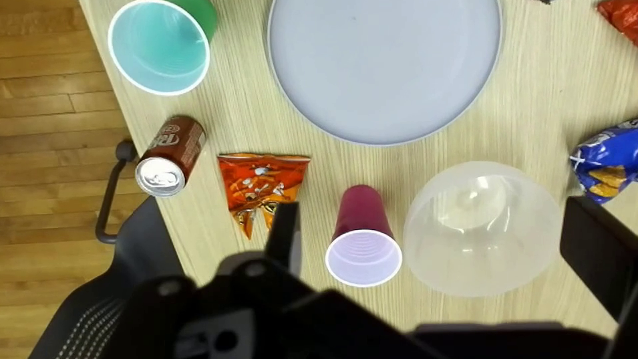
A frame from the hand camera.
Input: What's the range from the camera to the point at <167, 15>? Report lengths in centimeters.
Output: 54.8
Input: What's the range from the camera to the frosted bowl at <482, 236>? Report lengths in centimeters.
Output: 70.4
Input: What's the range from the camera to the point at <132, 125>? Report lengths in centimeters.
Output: 63.7
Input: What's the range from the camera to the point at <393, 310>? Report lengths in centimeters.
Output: 81.3
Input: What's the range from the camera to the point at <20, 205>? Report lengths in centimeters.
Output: 166.5
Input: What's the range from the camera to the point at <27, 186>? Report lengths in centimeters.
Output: 161.7
